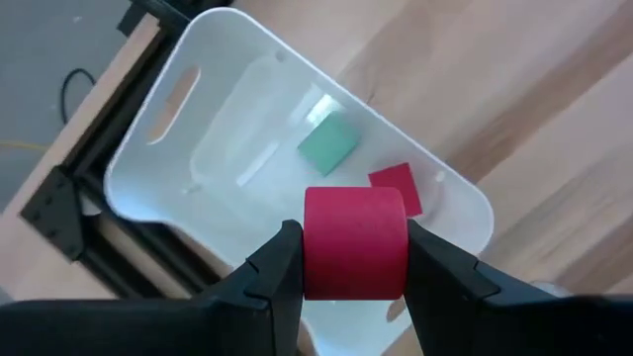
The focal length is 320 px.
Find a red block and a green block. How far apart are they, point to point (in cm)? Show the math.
Red block: at (355, 242), depth ≈ 8.6 cm
Green block: at (328, 145), depth ≈ 24.7 cm
Gap in the image plane ≈ 4.4 cm
Depth gap = 24.7 − 8.6 = 16.1 cm
Total distance = √(gap in the image plane² + depth gap²) = √(4.4² + 16.1²) = 16.7 cm
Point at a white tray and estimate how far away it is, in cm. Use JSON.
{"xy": [178, 148], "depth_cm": 24.1}
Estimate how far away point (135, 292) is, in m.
0.282
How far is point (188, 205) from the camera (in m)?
0.249
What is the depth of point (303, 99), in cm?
24.7
